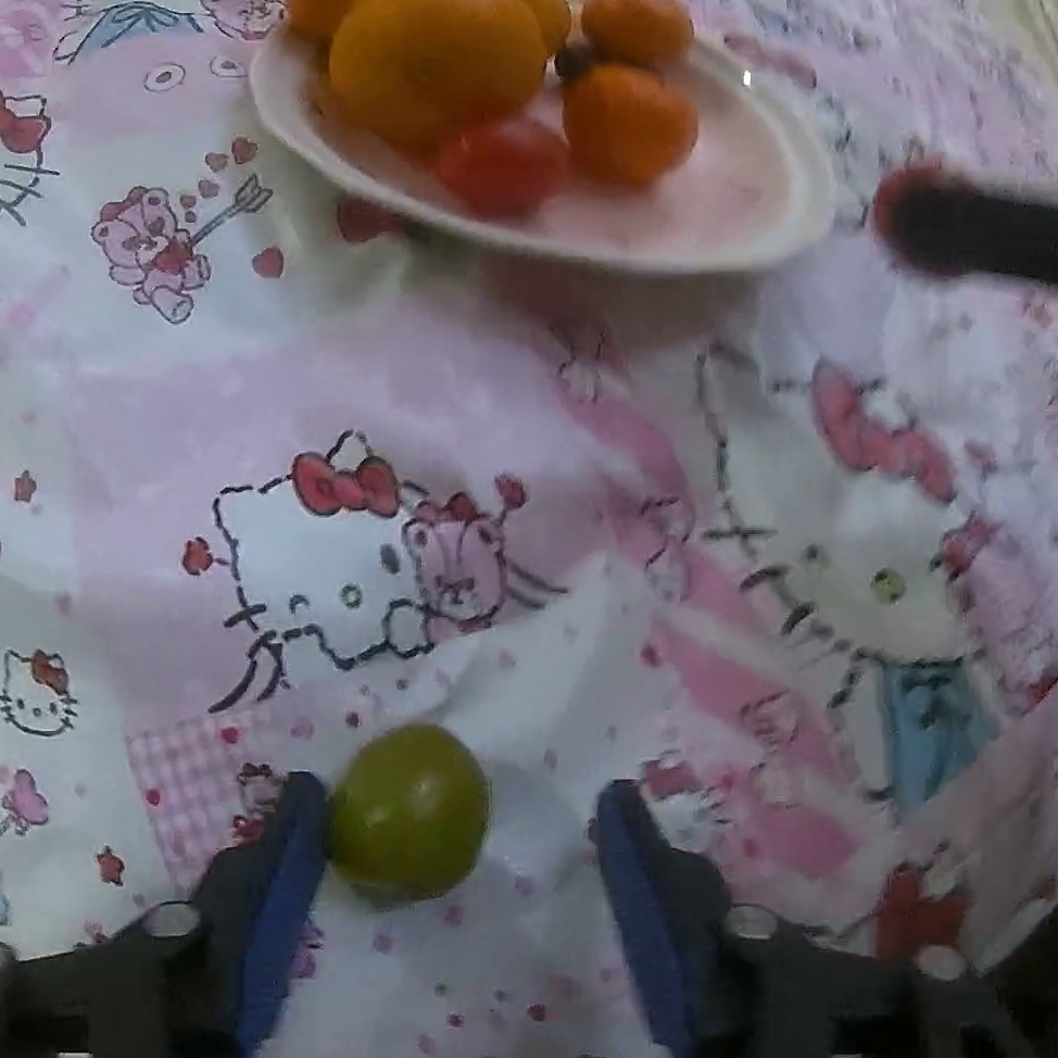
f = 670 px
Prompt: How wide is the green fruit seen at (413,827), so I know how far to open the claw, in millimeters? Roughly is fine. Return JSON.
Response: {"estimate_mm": 29}

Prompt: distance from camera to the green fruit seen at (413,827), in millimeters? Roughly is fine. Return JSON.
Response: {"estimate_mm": 110}

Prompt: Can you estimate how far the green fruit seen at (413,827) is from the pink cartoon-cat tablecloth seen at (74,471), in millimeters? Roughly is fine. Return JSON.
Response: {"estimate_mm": 102}

